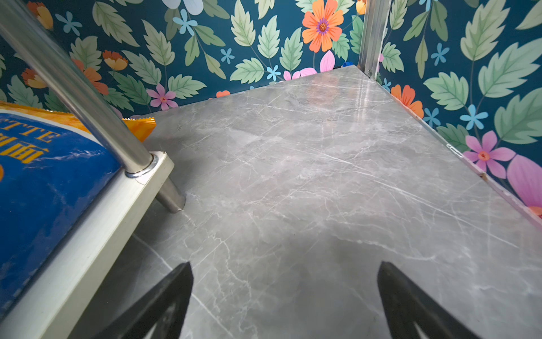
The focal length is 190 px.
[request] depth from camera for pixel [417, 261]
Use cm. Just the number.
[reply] 16.1
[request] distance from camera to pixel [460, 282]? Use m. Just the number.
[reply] 0.147
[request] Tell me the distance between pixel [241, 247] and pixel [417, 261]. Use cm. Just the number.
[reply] 15.7
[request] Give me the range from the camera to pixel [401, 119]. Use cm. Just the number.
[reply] 28.0
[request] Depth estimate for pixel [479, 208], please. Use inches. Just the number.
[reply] 7.1
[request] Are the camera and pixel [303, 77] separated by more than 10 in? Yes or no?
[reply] yes
